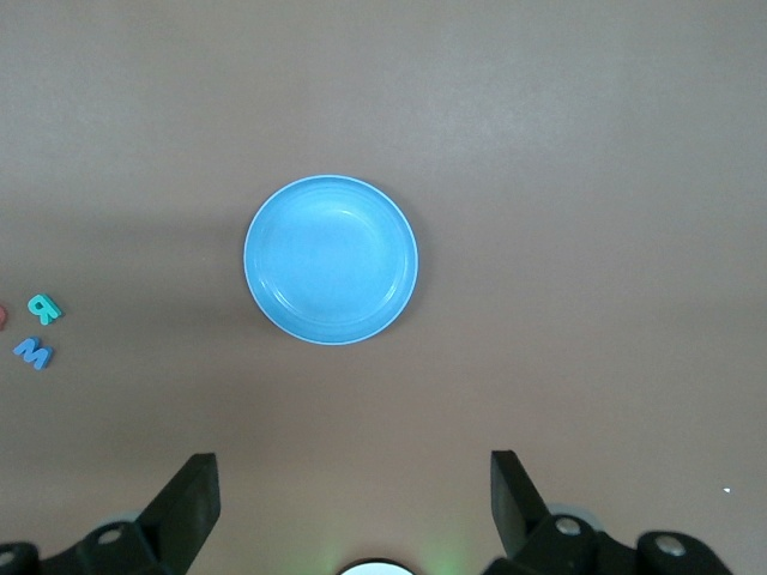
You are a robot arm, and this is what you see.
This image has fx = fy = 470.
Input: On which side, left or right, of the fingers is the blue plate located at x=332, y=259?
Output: left
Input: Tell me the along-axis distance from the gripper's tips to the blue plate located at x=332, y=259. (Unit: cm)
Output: 38.8 cm
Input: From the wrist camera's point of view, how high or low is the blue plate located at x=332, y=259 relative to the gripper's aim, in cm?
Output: up: 5.0 cm
